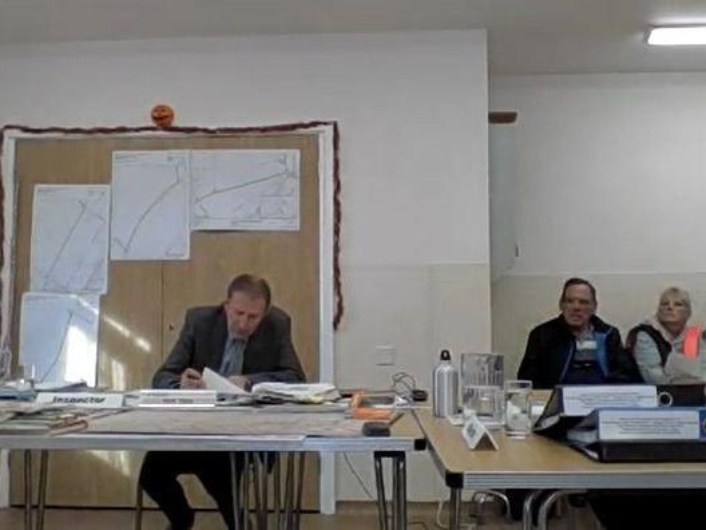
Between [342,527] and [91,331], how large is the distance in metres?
1.66

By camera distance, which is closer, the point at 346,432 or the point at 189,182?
the point at 346,432

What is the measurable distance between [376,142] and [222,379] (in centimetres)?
211

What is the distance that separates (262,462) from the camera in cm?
269

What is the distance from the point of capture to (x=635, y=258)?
536 centimetres

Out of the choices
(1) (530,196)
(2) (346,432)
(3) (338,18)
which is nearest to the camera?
(2) (346,432)

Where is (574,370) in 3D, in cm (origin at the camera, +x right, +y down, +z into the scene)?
(112, 53, 471)

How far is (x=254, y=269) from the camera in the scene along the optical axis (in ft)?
15.9

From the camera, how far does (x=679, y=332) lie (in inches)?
200

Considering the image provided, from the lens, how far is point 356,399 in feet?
9.57

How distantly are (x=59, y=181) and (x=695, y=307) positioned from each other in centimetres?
358

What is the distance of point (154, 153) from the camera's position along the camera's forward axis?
4935mm

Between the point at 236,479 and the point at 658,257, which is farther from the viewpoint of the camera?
the point at 658,257

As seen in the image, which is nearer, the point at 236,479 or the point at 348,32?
the point at 236,479

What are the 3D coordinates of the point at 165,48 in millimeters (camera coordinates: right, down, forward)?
(-991, -1140, 4972)

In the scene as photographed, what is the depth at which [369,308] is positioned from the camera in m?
4.80

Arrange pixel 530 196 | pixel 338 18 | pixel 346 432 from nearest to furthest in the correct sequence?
pixel 346 432 < pixel 338 18 < pixel 530 196

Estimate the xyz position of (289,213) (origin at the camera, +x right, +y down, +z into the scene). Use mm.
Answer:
(-327, -265, 4831)

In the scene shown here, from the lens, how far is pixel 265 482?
2.85m

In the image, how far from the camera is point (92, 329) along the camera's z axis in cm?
489

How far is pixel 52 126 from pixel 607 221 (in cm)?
314

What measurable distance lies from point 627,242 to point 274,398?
10.4 feet

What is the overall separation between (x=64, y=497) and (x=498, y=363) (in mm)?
3063
